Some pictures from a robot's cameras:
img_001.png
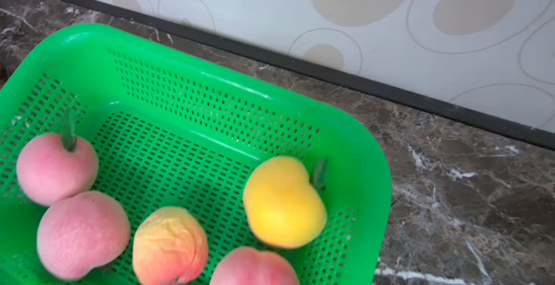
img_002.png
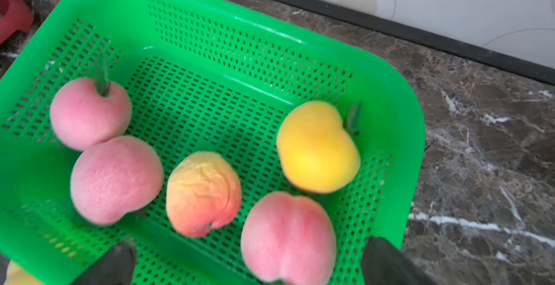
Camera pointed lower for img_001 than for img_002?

no

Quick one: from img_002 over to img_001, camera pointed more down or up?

up

